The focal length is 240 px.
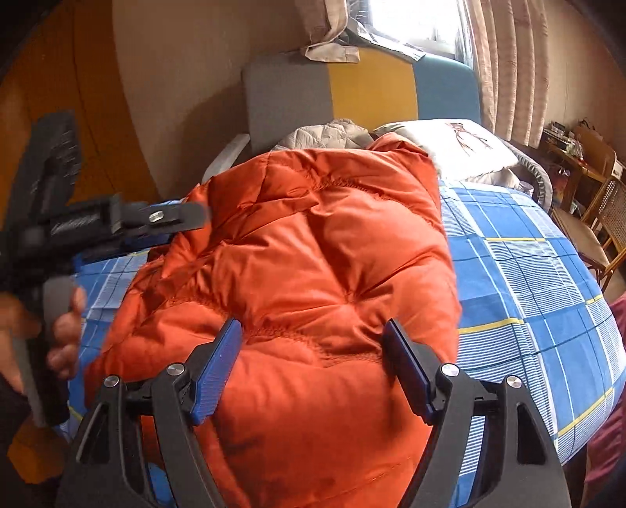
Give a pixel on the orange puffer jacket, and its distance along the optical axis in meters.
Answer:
(333, 249), 0.139 meters

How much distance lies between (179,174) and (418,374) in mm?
1744

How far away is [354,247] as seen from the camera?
13.6 cm

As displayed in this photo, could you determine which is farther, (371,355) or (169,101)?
(169,101)

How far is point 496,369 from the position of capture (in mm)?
173

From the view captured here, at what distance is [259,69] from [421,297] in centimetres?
110.3

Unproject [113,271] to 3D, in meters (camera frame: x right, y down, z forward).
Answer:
(-0.372, 0.018, 0.330)

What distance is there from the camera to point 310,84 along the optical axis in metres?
0.797

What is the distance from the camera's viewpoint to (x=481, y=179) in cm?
62.4

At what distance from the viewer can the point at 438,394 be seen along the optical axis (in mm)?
62

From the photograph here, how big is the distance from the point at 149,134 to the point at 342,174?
1706 mm

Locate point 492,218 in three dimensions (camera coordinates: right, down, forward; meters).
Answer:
(0.318, -0.077, 0.337)

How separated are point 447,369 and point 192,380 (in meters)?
0.086

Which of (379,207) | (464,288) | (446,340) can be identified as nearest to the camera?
(446,340)

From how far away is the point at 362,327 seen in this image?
11.3 centimetres

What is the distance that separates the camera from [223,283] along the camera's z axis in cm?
13.0

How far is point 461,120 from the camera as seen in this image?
2.287 feet

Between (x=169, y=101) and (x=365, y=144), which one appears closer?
(x=365, y=144)

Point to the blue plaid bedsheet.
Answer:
[528,281]
